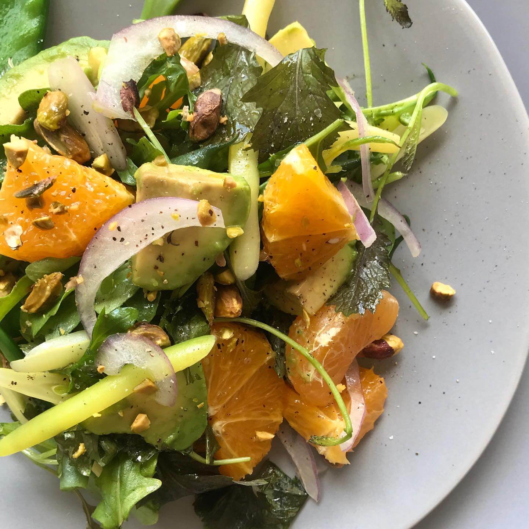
### Would you mind estimating how wide the arugula leaf seen at column 292, row 101 is (mm)?
29 mm

### How wide is the avocado chunk seen at column 187, row 241, so I know how far to open the claw (mm)?
42 mm

### How wide does the orange segment seen at column 242, row 396 measure (mm)?
27 mm

